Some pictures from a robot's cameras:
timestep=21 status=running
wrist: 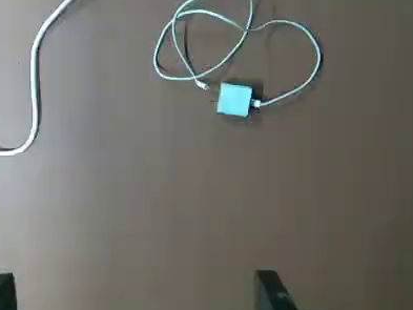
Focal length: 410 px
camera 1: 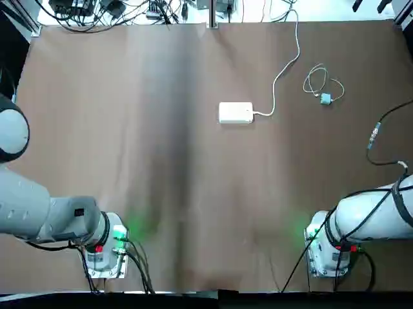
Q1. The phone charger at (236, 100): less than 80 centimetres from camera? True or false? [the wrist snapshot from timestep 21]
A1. True.

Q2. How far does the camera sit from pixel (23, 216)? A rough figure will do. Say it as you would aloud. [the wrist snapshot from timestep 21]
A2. Sixty-three centimetres.

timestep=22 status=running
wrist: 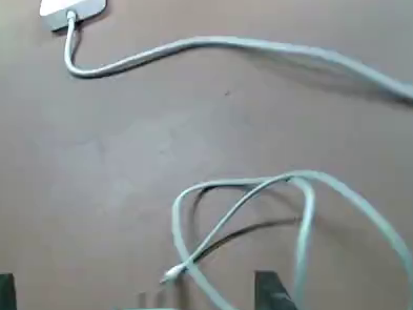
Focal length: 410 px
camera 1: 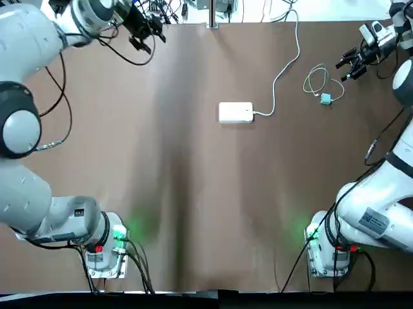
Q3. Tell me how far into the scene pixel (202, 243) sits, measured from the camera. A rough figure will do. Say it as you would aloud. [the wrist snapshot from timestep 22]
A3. Thirty centimetres.

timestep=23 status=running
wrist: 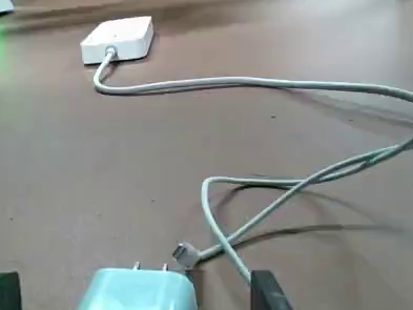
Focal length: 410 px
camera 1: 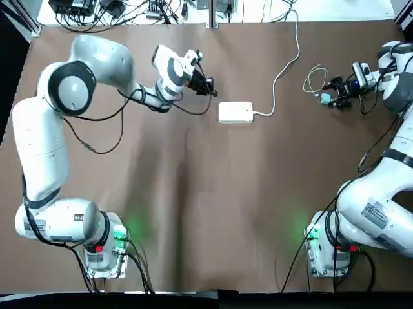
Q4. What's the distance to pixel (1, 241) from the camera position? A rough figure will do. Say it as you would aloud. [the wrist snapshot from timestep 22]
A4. Thirty-five centimetres.

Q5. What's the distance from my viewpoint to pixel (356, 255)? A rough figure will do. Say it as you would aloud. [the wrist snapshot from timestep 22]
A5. Twenty-seven centimetres.

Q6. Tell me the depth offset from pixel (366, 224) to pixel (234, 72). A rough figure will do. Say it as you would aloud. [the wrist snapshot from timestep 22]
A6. Eleven centimetres.

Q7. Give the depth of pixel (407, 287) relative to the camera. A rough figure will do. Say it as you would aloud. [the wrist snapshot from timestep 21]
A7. Seventy centimetres.

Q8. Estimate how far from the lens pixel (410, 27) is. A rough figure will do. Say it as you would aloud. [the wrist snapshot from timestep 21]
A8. Fifty-nine centimetres.

